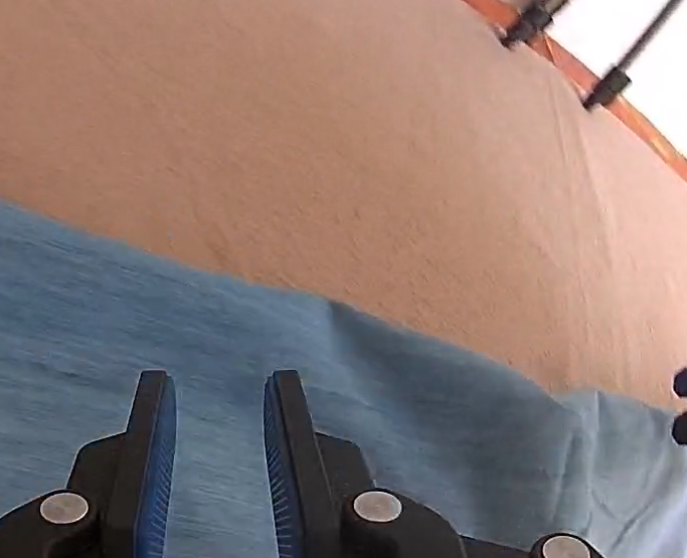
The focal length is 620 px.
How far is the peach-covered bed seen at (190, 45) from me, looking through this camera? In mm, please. The camera is 285 mm from the peach-covered bed seen at (190, 45).
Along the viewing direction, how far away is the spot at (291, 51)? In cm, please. Somewhere near 32.4 cm.
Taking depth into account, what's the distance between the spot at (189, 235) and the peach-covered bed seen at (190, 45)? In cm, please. My estimate is 11.6 cm.
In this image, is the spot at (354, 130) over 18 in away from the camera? no
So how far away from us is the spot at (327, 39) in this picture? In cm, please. Roughly 34.9 cm from the viewpoint.
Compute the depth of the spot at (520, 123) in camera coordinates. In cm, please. About 43.4 cm.
